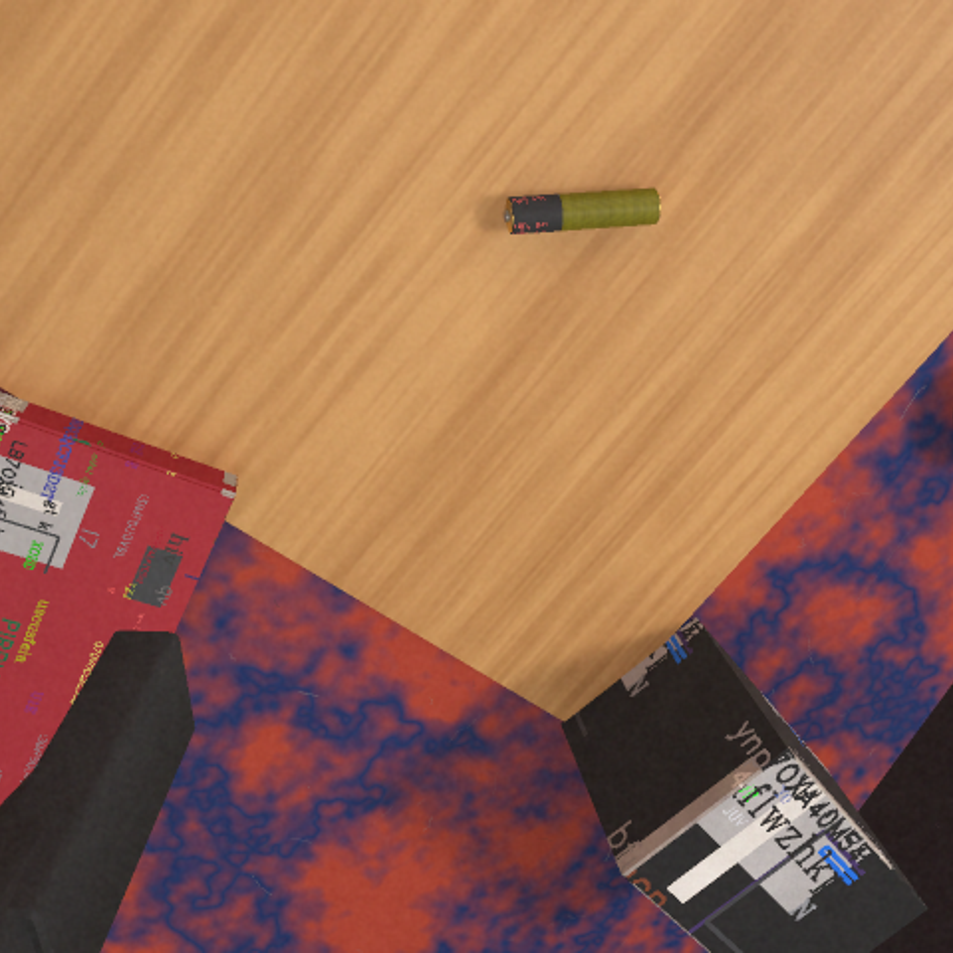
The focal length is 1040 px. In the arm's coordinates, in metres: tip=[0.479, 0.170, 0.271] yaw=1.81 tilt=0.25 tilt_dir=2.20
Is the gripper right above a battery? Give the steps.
Battery: at (582, 211)
Spot straight below the gripper: (406, 283)
Offset right in the picture ≈ 0.050 m
Offset up in the picture ≈ 0.023 m
Picture right, in the arm's axes = (cos(yaw), sin(yaw)) = (cos(1.81), sin(1.81)) = (-0.237, 0.972)
Picture up, in the arm's axes = (-sin(yaw), cos(yaw)) = (-0.972, -0.237)
Move = offset right × picture right + offset up × picture up = 0.050 × (-0.237, 0.972) + 0.023 × (-0.972, -0.237) = (-0.034, 0.043) m
Goal = tip + move = (0.479, 0.170) + (-0.034, 0.043) = (0.445, 0.213) m
Length of the move = √((-0.034)² + 0.043²) = 0.055 m
Lined up (within 0.02 m)? 0.055 ≥ 0.02, so no
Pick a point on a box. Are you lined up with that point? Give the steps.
Box: at (731, 811)
Spot straight below the gripper: (406, 283)
Offset right in the picture ≈ 0.086 m
Offset up in the picture ≈ -0.146 m
Picture right, in the arm's axes = (cos(yaw), sin(yaw)) = (cos(1.81), sin(1.81)) = (-0.237, 0.972)
Picture up, in the arm's axes = (-sin(yaw), cos(yaw)) = (-0.972, -0.237)
Move = offset right × picture right + offset up × picture up = 0.086 × (-0.237, 0.972) + (-0.146) × (-0.972, -0.237) = (0.122, 0.118) m
Goal = tip + move = (0.479, 0.170) + (0.122, 0.118) = (0.601, 0.288) m
Length of the move = √(0.122² + 0.118²) = 0.170 m
Lined up (within 0.02 m)? 0.170 ≥ 0.02, so no
